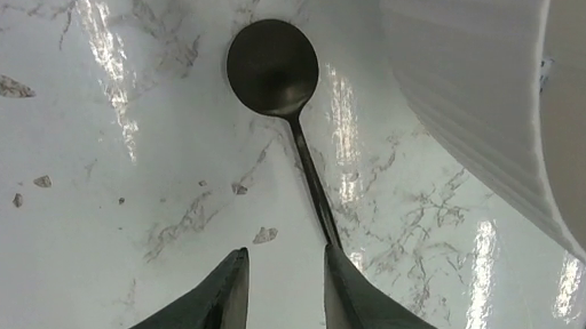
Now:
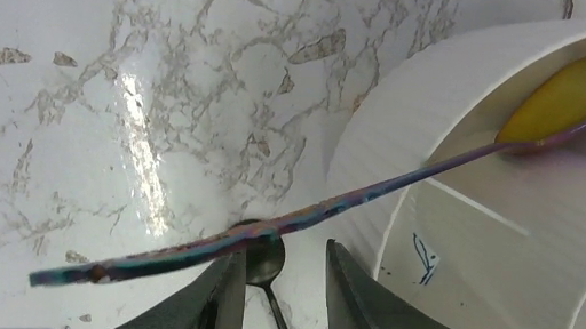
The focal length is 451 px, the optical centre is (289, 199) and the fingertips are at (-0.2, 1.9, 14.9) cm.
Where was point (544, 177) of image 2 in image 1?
out of view
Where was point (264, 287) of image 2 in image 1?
[290, 120]
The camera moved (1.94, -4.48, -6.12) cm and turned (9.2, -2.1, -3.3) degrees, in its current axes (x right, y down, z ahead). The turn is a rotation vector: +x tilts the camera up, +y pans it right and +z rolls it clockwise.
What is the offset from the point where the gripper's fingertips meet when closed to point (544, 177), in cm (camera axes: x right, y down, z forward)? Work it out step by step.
Match in image 1: out of view, so can't triangulate
Depth ≈ 13.8 cm
Right of the camera = (x − centre x) × depth / focal length = (544 − 289) × 13.8 / 451 = 7.8 cm
Down from the camera = (y − centre y) × depth / focal length = (177 − 199) × 13.8 / 451 = -0.7 cm
Offset = (right, down, depth) − fingertips = (7.8, -0.7, 13.8) − (-0.2, 1.9, 14.9) = (8.0, -2.6, -1.1) cm
Between the fingers? no
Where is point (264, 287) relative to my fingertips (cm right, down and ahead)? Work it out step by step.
Match in image 1: (290, 120)
Lens distortion: small
Without the rotation = (290, 120) rotated by (-9.2, 2.1, 3.3) degrees = (309, 194)
Parallax in y = 194 − 287 = -93 px
Pixels from centre = 194 − 199 = -5 px
Depth = (focal length × move down − pixels from centre × move ahead) / parallax = (451 × (-4.48) − (-5) × (-6.12)) / (-93) = (-2020.48 − 30.6) / (-93) = -2051.08 / (-93) = 22.1 cm
Right of the camera = (x − centre x) × depth / focal length = (264 − 289) × 22.1 / 451 = -1.2 cm
Down from the camera = (y − centre y) × depth / focal length = (287 − 199) × 22.1 / 451 = 4.3 cm
Offset = (right, down, depth) − fingertips = (-1.2, 4.3, 22.1) − (-0.2, 1.9, 14.9) = (-1.0, 2.4, 7.2) cm
Between the fingers? no
